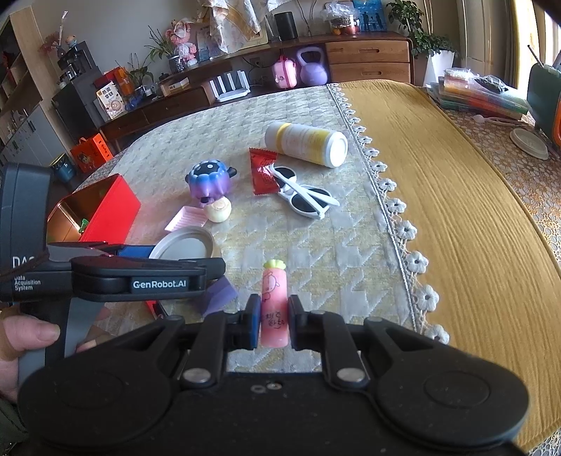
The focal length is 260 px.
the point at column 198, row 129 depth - 19.9 in.
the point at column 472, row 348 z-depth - 5.4 in.
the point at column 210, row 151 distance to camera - 16.5 in.
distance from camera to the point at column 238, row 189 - 12.7 in.
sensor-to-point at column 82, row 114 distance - 66.5 in.
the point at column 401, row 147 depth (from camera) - 12.1 in.
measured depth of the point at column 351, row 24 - 43.7 in.
